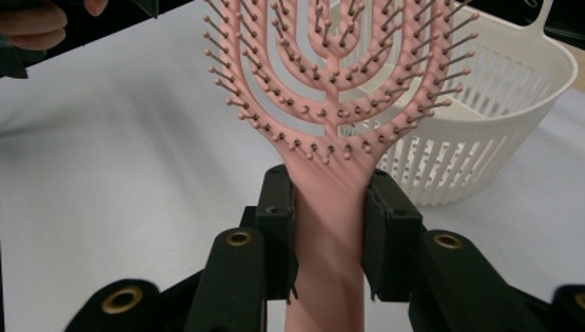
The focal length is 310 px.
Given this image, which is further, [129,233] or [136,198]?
[136,198]

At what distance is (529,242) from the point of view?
0.692 feet

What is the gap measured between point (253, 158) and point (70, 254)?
0.17 m

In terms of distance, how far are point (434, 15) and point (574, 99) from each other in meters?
0.30

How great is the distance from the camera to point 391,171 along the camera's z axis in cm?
21.4

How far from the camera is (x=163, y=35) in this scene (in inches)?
17.65

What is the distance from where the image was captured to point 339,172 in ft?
0.28

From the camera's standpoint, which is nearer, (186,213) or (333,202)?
(333,202)

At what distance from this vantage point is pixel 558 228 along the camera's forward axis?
8.44 inches

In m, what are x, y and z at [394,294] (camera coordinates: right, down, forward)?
(0.025, 0.032, 0.076)

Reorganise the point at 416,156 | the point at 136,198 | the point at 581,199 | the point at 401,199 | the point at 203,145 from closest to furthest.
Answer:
the point at 401,199
the point at 416,156
the point at 581,199
the point at 136,198
the point at 203,145

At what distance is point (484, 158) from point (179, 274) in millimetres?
223

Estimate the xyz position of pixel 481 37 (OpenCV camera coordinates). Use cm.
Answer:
(13.0, -8.8, 21.2)

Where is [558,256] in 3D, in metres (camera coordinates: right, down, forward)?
(0.176, 0.060, 0.203)

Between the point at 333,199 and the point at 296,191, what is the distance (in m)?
0.01

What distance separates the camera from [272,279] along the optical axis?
0.251 feet

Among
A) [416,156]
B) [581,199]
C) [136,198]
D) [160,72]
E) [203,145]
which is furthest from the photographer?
[160,72]

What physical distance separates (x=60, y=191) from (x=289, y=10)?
0.32m

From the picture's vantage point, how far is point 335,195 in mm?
87

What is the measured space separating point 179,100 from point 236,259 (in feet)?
1.08

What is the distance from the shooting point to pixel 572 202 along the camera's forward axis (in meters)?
0.22

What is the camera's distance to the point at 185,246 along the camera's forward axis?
9.66 inches

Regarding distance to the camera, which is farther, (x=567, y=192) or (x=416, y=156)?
(x=567, y=192)
